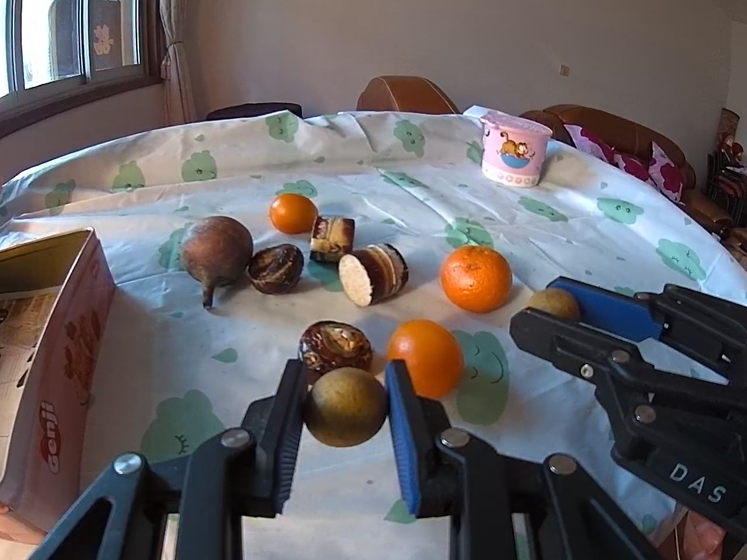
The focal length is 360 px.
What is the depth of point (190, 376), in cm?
16.6
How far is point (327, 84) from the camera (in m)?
2.231
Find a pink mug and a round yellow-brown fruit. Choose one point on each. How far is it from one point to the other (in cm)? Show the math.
Pink mug: pixel (513, 142), depth ≈ 39.9 cm
Round yellow-brown fruit: pixel (347, 404), depth ≈ 9.8 cm
Gap across the image ≈ 30.2 cm
Depth gap = 39.9 - 9.8 = 30.1 cm
Total distance = sqrt(gap across the image^2 + depth gap^2) = sqrt(30.2^2 + 30.1^2) = 42.6 cm
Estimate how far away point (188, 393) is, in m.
0.157
